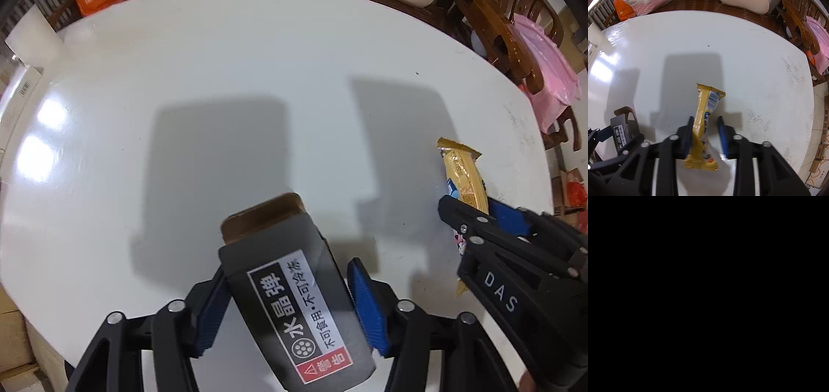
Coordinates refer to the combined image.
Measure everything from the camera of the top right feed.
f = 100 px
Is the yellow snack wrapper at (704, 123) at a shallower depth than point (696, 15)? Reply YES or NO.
YES

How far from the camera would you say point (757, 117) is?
around 5.1 in

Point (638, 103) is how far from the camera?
around 5.1 in

